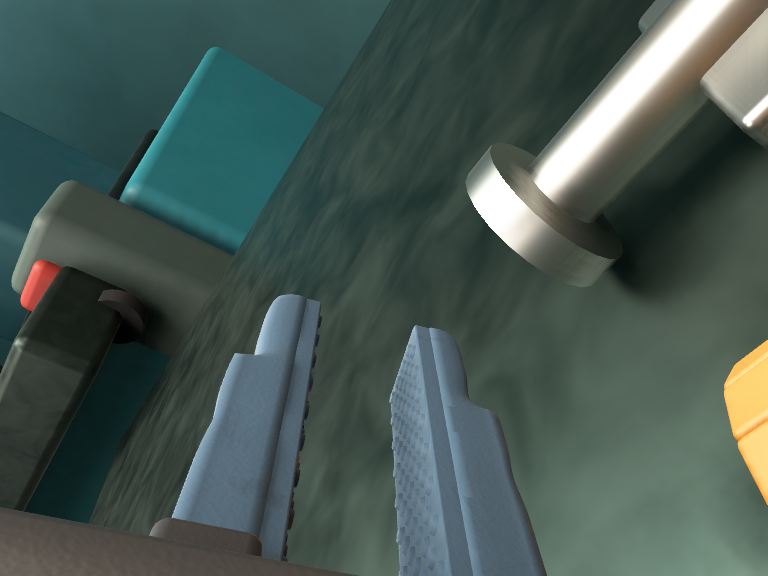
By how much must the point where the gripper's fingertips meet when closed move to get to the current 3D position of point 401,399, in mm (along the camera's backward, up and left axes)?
(11, -9, -10)

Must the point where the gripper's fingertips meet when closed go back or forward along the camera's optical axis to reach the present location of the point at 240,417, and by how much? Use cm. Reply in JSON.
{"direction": "back", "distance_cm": 5.1}

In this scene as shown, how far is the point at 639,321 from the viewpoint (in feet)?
0.641

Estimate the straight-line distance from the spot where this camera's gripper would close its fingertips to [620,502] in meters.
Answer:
0.081

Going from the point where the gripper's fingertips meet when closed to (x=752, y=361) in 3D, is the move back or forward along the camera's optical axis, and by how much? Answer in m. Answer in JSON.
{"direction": "back", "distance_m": 0.065}

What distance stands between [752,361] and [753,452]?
16 millimetres

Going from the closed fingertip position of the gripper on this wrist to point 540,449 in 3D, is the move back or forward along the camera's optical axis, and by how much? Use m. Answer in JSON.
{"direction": "forward", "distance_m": 0.057}

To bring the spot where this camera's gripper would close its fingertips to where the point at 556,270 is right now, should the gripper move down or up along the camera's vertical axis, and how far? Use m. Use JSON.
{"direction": "up", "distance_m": 0.019}

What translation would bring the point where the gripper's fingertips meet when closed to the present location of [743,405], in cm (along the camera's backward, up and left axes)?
(7.1, 0.0, -5.0)

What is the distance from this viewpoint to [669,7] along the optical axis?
0.173 meters

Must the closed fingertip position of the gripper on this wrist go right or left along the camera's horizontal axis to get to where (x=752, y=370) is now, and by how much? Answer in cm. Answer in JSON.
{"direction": "right", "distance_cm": 5.3}

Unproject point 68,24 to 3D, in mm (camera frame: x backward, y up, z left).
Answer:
(-3308, 1300, 1557)

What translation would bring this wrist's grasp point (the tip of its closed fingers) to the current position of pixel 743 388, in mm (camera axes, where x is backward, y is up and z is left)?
(68, 2, -51)

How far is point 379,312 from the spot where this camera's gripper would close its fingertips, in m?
0.231

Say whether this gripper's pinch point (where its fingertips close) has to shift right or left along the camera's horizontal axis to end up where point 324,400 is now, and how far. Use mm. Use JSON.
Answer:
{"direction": "left", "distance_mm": 29}

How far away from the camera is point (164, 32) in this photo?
3.336 metres

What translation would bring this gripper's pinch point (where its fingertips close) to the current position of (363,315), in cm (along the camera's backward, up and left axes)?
(-25.2, -0.2, 0.6)

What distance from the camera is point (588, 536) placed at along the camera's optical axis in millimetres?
176
